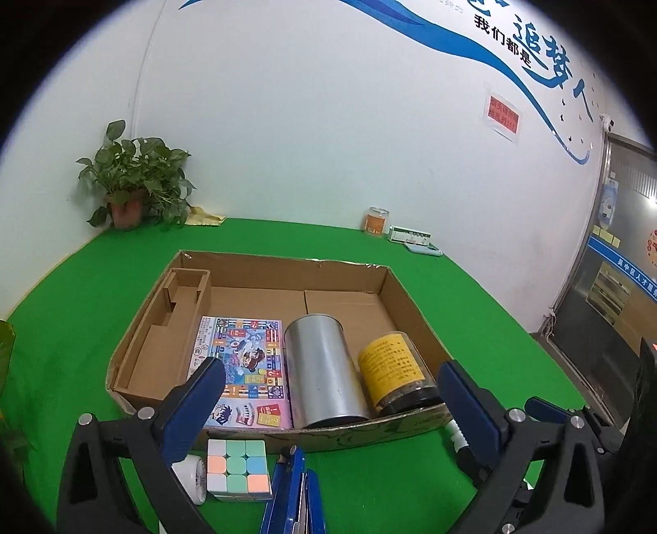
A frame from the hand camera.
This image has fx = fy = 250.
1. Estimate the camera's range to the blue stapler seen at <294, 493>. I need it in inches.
6.6 inches
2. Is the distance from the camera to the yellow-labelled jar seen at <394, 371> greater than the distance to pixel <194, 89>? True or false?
False
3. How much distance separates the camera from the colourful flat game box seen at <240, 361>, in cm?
30.0 centimetres
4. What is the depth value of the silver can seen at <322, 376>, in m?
0.258 metres
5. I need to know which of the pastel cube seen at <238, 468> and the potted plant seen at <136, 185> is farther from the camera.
The potted plant
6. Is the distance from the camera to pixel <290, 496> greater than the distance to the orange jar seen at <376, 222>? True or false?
False
